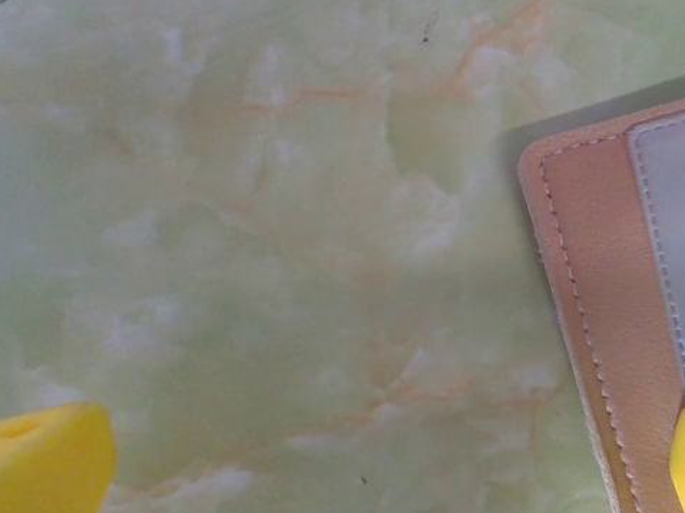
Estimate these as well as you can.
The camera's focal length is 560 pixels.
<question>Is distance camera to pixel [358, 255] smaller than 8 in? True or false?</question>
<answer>true</answer>
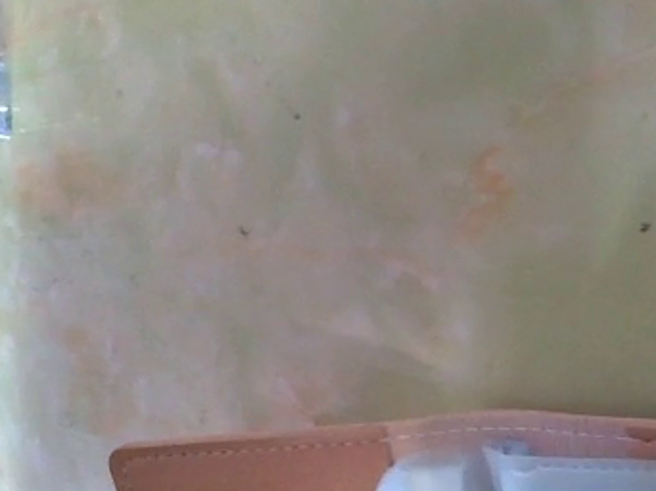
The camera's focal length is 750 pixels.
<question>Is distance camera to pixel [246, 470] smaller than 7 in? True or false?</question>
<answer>true</answer>
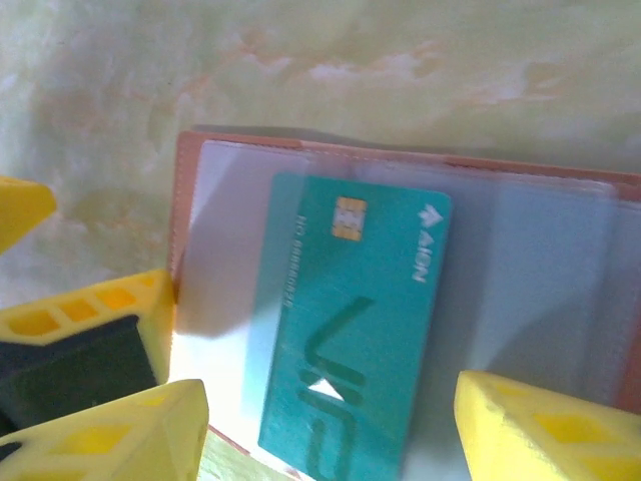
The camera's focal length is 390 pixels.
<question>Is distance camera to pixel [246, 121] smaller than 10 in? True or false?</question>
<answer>true</answer>
